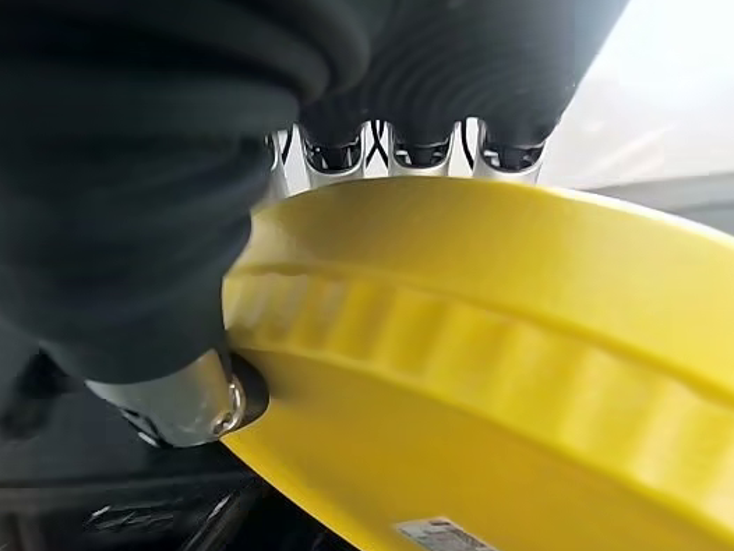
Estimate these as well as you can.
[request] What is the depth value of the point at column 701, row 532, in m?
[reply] 0.057 meters
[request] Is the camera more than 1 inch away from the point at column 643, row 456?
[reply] yep
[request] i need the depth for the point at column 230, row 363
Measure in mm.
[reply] 91 millimeters
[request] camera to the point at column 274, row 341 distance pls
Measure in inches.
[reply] 3.3 inches
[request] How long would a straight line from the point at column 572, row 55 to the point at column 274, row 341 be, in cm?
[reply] 7.3 centimeters
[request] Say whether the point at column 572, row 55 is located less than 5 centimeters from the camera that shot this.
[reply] nope
